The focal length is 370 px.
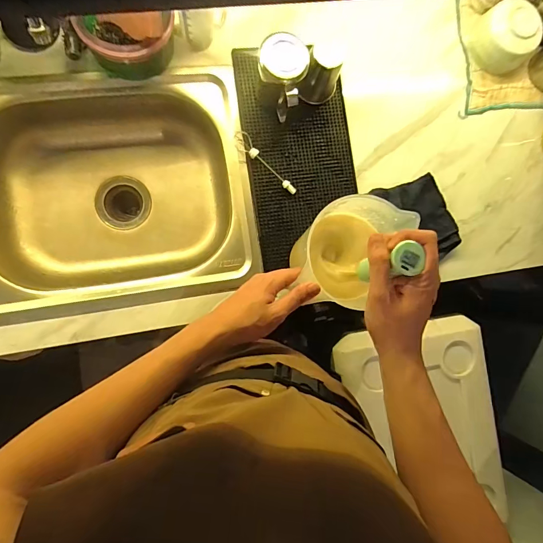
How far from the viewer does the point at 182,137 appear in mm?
737

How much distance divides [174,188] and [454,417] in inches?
28.94

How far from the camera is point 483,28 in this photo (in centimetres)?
70.3

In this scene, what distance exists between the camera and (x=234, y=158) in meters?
0.651

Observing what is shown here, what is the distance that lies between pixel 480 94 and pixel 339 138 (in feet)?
0.978

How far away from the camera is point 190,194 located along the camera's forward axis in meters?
0.767

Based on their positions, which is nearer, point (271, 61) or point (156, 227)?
point (271, 61)

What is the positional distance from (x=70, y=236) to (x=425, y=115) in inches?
28.72

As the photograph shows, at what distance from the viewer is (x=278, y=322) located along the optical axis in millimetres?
439

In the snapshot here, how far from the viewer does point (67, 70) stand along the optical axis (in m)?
0.607

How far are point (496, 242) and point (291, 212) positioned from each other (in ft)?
1.366

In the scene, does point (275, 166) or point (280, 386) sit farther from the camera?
point (275, 166)

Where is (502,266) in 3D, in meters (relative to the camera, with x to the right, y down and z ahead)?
(0.461, -0.011, 0.733)

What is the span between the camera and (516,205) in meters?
0.734

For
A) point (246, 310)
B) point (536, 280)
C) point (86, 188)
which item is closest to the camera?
point (246, 310)

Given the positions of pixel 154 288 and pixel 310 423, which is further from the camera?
pixel 154 288

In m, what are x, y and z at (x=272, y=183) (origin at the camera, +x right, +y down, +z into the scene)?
(0.003, -0.160, 0.663)

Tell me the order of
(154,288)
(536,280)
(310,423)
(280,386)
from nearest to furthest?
(310,423) < (280,386) < (154,288) < (536,280)

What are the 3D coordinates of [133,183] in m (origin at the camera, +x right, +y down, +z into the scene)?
(-0.281, -0.179, 0.746)

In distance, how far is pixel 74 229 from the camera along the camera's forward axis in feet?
2.378

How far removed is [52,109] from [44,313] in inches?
14.83

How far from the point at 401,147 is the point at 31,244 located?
717mm

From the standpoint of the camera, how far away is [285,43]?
1.850 feet
